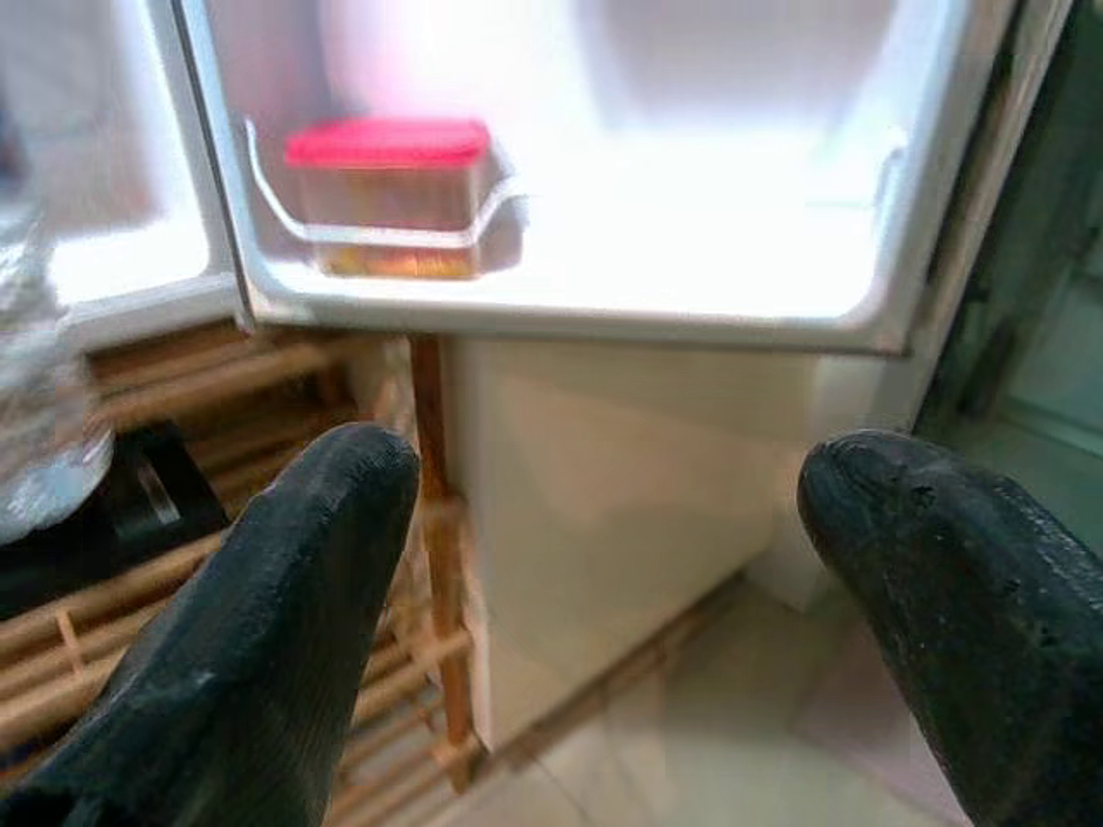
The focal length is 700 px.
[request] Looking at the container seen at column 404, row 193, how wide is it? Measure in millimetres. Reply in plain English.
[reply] Just about 108 mm.
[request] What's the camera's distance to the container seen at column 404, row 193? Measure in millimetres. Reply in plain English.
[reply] I'd say 347 mm.
